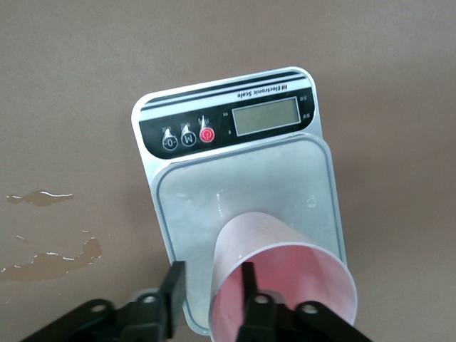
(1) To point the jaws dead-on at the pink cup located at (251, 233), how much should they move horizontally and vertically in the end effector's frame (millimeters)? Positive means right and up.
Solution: [24, 25]
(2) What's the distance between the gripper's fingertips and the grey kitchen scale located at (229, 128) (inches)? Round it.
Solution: 5
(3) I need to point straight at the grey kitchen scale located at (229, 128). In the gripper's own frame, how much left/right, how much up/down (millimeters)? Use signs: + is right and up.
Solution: [9, 93]
